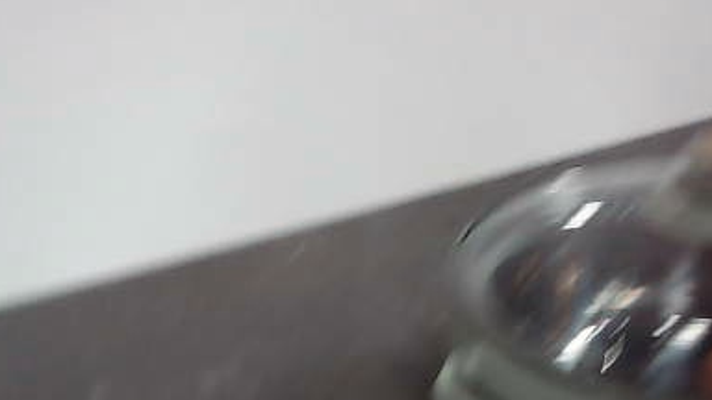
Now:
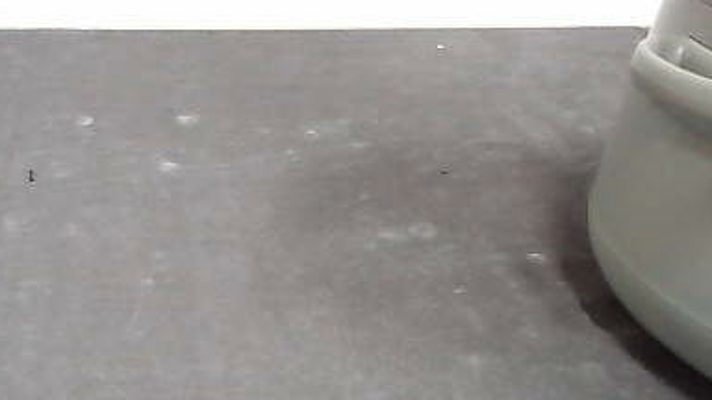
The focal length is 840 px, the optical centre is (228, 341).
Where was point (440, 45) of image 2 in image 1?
[298, 249]
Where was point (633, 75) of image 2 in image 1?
[438, 397]
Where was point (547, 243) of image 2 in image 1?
out of view
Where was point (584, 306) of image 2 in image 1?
out of view
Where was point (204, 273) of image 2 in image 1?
out of view
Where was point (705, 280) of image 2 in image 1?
out of view
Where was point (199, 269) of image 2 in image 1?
out of view
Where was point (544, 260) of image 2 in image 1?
out of view
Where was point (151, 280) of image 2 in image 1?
out of view
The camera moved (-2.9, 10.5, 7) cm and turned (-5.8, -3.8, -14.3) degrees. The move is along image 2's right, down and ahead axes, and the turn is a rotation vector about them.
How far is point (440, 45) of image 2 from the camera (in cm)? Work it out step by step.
Match in image 1: (298, 249)
Lens distortion: small
With the camera's turn undone = (298, 249) rotated by (5.8, 3.8, 14.3) degrees = (387, 189)
Disparity in y = 189 - 45 = 144 px
Pixels from centre = 189 - 341 = -152 px
Depth = (focal length × move down - pixels from centre × move ahead) / disparity = (840 × 10.5 - (-152) × 7) / 144 = (8820 - (-1064)) / 144 = 9884 / 144 = 68.6 cm
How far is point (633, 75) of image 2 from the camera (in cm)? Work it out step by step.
Match in image 1: (438, 397)
Lens distortion: small
With the camera's turn undone = (438, 397) rotated by (5.8, 3.8, 14.3) degrees = (486, 371)
Disparity in y = 371 - 75 = 296 px
Pixels from centre = 371 - 341 = 30 px
Depth = (focal length × move down - pixels from centre × move ahead) / disparity = (840 × 10.5 - 30 × 7) / 296 = (8820 - 210) / 296 = 8610 / 296 = 29.1 cm
